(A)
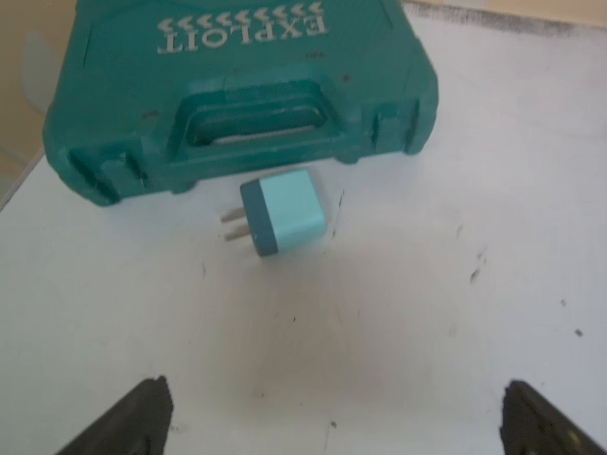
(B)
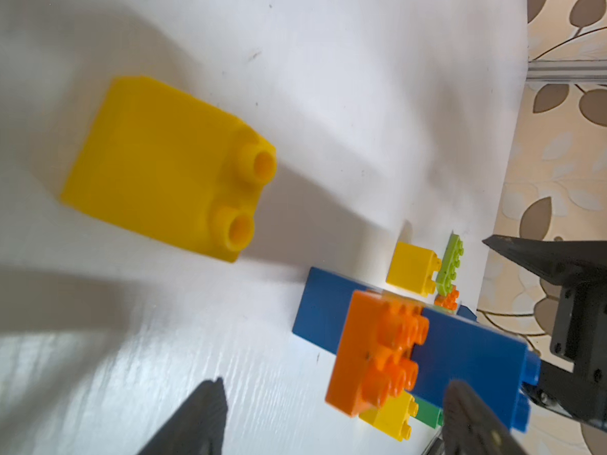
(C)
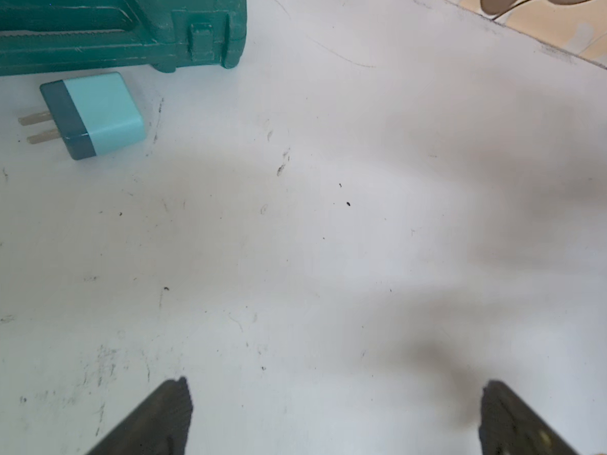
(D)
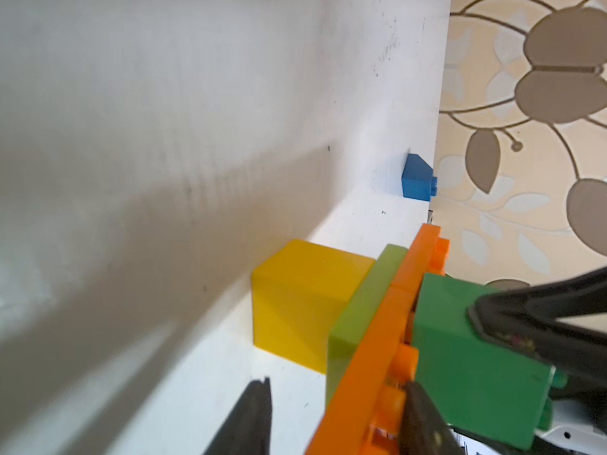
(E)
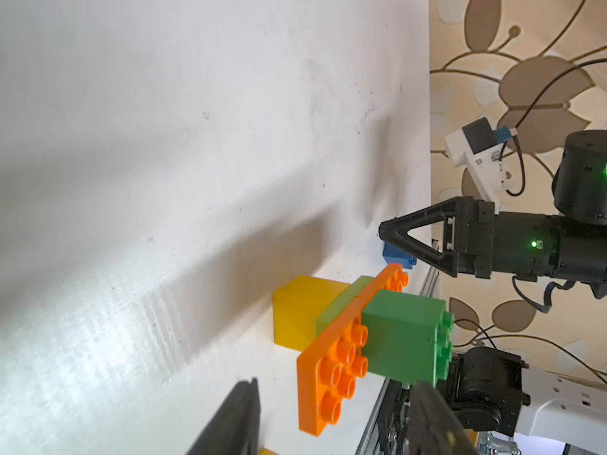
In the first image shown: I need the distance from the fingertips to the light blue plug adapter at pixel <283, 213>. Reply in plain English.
11.9 cm, roughly.

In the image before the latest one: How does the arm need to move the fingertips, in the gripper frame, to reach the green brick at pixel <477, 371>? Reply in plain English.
The fingertips need to go 4.2 cm right, 0.2 cm up and 0.7 cm forward.

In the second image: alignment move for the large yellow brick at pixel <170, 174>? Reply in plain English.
It needs 3.7 cm left and 5.9 cm up.

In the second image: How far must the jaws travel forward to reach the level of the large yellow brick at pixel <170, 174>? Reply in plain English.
About 0.9 cm along the axis.

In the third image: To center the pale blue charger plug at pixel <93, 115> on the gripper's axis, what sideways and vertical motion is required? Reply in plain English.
Adjust 14.6 cm left and 4.0 cm up.

